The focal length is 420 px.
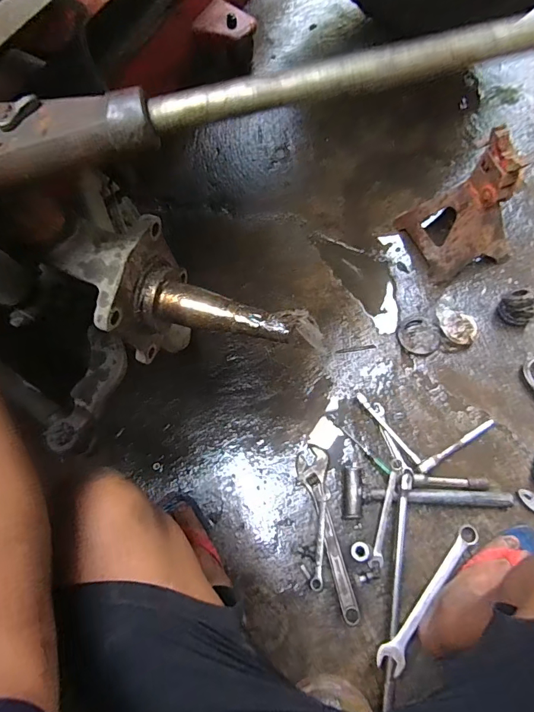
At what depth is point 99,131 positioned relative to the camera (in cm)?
26.8

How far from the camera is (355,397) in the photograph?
83.5 centimetres

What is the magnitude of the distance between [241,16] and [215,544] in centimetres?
120.6

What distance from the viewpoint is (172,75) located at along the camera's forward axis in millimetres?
1027

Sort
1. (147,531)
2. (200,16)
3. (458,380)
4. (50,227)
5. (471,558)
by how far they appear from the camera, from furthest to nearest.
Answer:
(200,16) → (458,380) → (471,558) → (147,531) → (50,227)

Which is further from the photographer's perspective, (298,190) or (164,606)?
(298,190)

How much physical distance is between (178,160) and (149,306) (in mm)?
789

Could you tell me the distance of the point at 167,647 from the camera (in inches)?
13.86

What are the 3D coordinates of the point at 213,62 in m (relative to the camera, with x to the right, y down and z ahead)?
(-0.135, -0.748, 1.063)

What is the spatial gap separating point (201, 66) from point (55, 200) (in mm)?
951

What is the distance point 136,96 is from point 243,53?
1035 millimetres

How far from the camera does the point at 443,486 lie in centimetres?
75.2

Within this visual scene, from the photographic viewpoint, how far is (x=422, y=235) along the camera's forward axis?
91.7 cm

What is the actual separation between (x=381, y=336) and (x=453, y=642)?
0.537m

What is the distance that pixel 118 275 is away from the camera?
0.367m

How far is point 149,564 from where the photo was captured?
36.1 cm

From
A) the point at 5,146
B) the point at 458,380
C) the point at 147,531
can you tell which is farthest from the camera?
the point at 458,380

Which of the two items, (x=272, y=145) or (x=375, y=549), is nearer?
(x=375, y=549)

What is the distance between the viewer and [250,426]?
839mm

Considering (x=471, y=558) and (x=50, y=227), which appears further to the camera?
(x=471, y=558)

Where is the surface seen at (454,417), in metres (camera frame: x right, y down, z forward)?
(0.371, 0.122, 0.827)

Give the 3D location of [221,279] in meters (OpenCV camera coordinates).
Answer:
(-0.104, -0.176, 0.954)

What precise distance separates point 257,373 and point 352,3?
1.103 meters
